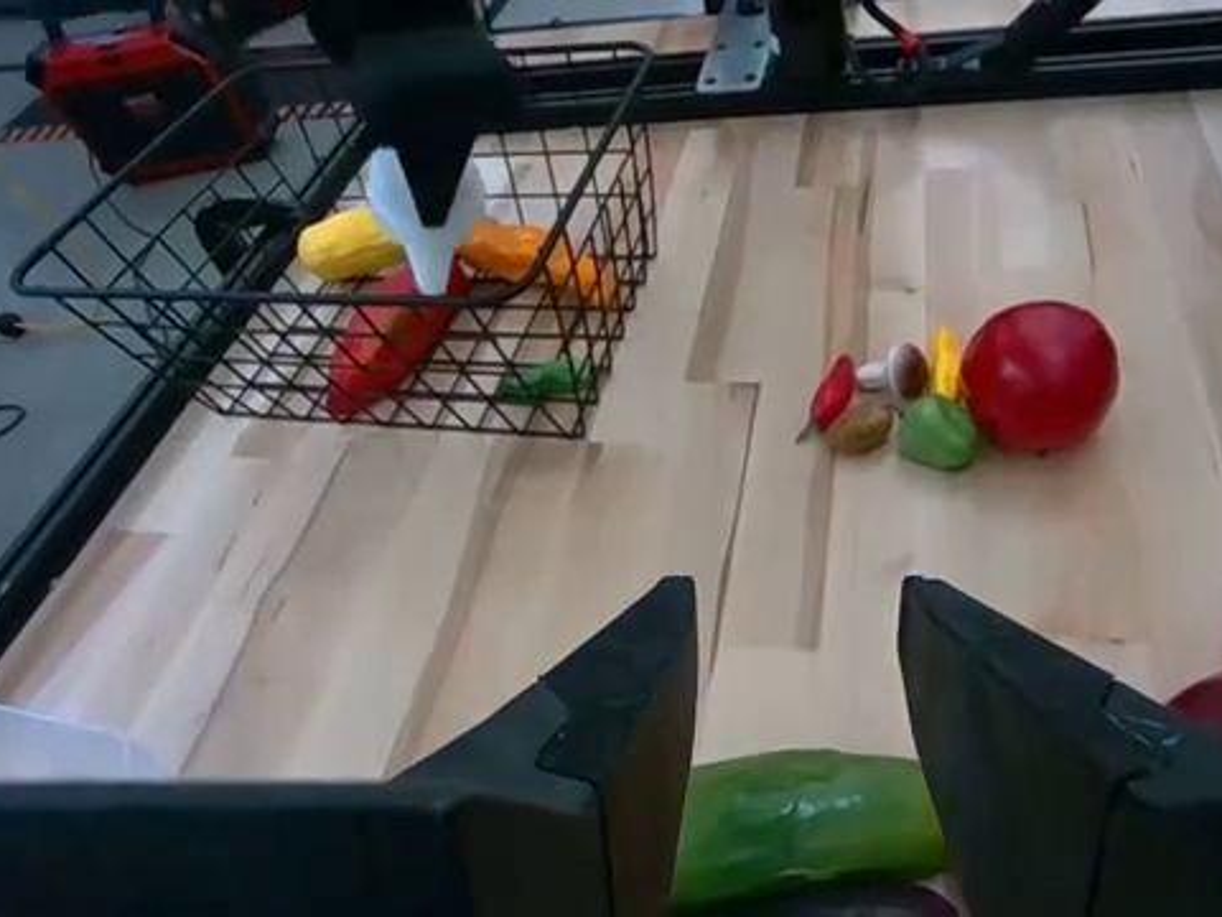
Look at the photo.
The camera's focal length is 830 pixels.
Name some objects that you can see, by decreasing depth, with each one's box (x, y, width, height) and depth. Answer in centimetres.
1. yellow corn: [298, 206, 107, 74], 52.9 cm
2. black wire basket: [13, 43, 644, 395], 51.6 cm
3. red chili pepper: [326, 262, 142, 158], 47.1 cm
4. yellow corn: [929, 326, 33, 74], 42.7 cm
5. red chili pepper: [797, 354, 61, 89], 41.8 cm
6. white mushroom: [855, 344, 74, 56], 41.1 cm
7. green bell pepper: [899, 395, 79, 76], 38.4 cm
8. red tomato: [962, 301, 156, 150], 36.1 cm
9. green cucumber: [672, 751, 275, 156], 27.3 cm

